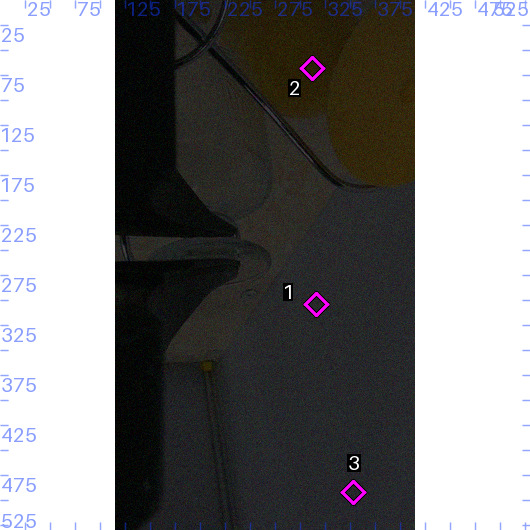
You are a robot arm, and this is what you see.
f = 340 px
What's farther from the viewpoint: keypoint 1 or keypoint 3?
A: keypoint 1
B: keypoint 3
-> A
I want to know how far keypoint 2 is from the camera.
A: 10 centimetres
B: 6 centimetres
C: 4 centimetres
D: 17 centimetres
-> D
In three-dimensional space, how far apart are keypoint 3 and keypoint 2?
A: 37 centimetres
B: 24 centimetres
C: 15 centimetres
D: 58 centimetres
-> D
